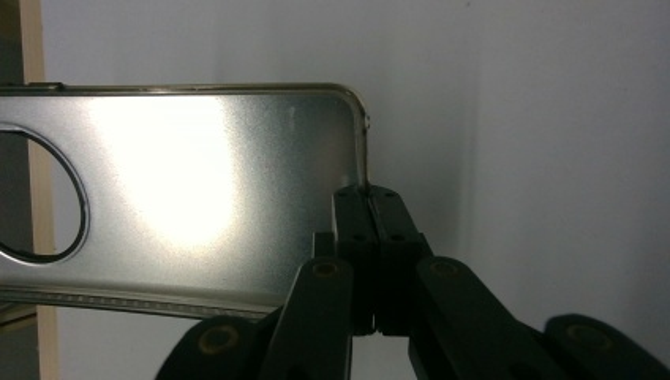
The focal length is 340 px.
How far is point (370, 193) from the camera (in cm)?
10.0
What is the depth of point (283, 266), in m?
0.107
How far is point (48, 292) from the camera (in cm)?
13.4
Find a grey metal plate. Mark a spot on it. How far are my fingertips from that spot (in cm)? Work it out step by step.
Where the fingertips would meet: pixel (363, 213), depth ≈ 11.4 cm
Grey metal plate: pixel (210, 167), depth ≈ 10.4 cm
Forward = object depth − fingertip depth = 10.4 − 11.4 = -1.0 cm
Right of the fingertips ≈ -4.7 cm
Down from the fingertips ≈ -1.5 cm
Straight-line distance = √(forward² + right² + down²) = √((-1.0)² + (-4.7)² + (-1.5)²) = 5.0 cm
